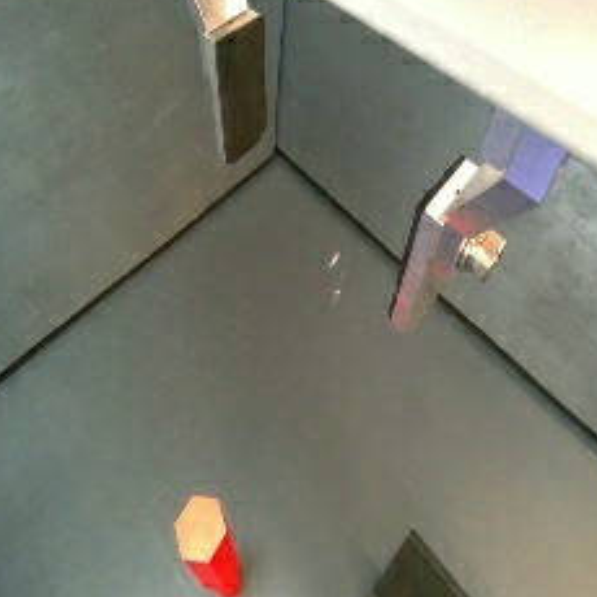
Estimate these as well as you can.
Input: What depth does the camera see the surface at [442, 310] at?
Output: About 35.5 cm.
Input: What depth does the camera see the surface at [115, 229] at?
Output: About 35.0 cm.
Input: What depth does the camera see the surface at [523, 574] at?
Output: About 26.1 cm.
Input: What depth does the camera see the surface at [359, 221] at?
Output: About 39.4 cm.
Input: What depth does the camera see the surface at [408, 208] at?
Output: About 37.0 cm.
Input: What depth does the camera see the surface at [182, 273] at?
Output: About 36.7 cm.
